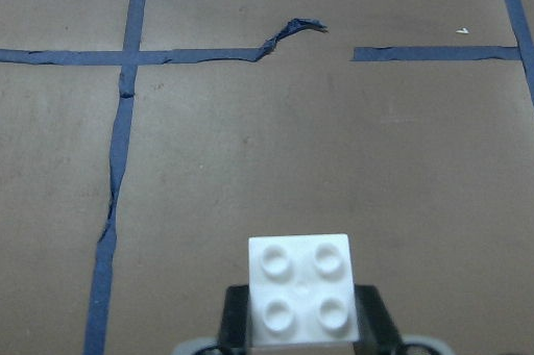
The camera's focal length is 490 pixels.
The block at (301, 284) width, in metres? Around 0.031 metres across.
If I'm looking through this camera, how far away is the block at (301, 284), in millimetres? Somewhere near 145 millimetres.
